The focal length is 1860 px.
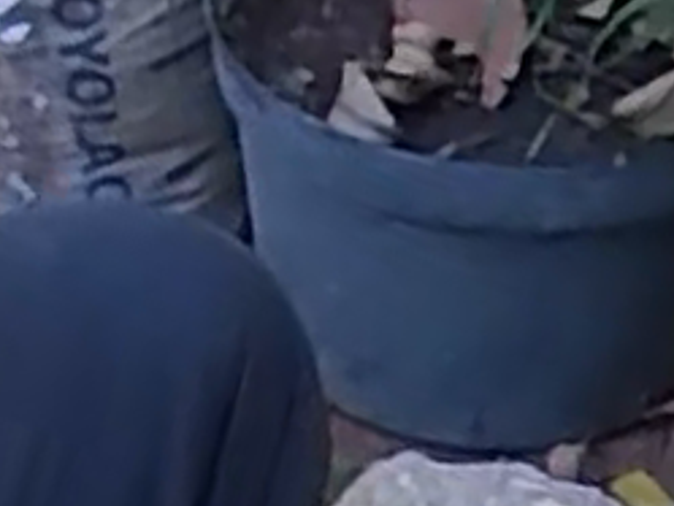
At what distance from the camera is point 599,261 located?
0.931m

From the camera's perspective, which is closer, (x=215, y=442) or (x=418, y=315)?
(x=215, y=442)

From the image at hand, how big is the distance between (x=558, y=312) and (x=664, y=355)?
11.3cm

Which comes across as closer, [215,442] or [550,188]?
[215,442]

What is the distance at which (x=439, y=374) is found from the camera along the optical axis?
0.996 metres

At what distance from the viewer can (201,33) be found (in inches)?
40.32

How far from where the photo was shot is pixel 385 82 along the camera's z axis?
98.0cm

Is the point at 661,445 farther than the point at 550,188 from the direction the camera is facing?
Yes

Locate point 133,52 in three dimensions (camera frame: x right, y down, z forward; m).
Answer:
(-0.110, -0.109, 1.020)

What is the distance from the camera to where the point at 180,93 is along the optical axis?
1.043 meters

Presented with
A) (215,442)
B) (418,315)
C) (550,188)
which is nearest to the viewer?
(215,442)

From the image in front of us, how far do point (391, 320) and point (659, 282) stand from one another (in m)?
0.145

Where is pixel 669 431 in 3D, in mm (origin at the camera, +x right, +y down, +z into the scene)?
(190, 102, 1054)

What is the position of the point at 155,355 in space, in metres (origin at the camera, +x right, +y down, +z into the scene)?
(-0.043, 0.024, 0.446)

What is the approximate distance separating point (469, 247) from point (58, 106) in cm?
25.5

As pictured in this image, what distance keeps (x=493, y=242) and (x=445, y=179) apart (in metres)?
0.045

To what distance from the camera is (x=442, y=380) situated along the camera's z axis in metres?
0.999

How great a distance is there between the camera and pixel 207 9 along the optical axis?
1.013 metres

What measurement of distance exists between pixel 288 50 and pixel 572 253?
206 millimetres

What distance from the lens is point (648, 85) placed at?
0.983 m

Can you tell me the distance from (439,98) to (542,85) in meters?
0.070

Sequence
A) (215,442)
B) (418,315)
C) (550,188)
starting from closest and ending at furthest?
(215,442)
(550,188)
(418,315)

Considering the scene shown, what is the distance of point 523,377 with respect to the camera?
39.04 inches
